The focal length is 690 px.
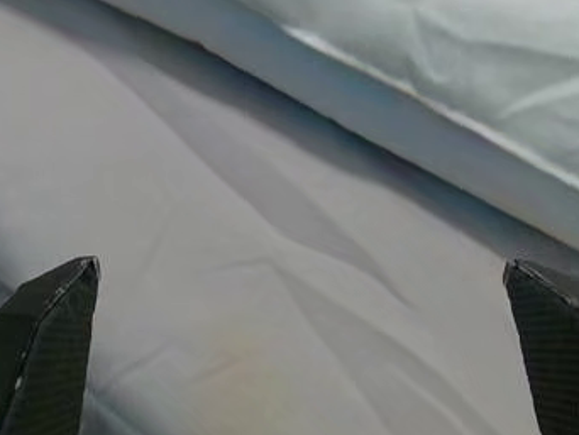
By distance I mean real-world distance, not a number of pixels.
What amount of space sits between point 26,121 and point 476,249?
145mm

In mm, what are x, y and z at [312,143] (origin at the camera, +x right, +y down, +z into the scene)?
(6, -21, 201)

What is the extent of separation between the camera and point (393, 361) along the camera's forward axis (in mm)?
167

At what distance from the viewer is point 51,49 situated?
0.235 meters

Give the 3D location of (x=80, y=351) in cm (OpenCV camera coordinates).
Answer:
(-3.0, 1.9, 9.9)

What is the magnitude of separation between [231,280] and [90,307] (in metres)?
0.078

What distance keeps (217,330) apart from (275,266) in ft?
0.075

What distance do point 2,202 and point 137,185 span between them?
43 millimetres

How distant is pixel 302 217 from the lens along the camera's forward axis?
190 millimetres

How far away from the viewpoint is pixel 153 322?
0.178 metres

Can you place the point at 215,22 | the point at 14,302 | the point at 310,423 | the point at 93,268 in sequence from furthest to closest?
the point at 215,22 > the point at 310,423 > the point at 93,268 > the point at 14,302

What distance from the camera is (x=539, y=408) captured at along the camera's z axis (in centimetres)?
10.4

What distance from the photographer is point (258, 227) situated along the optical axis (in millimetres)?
190

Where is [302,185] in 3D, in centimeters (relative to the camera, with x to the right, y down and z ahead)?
(0.3, -0.9, 19.5)

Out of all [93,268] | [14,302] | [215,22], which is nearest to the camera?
[14,302]

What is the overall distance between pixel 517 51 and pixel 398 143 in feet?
0.119

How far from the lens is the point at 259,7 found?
0.660ft

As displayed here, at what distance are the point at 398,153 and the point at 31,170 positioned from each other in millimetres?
111

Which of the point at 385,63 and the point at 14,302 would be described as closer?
the point at 14,302

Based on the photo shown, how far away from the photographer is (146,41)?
0.229 m

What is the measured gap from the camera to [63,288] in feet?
0.308

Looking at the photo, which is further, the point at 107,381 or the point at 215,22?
the point at 215,22
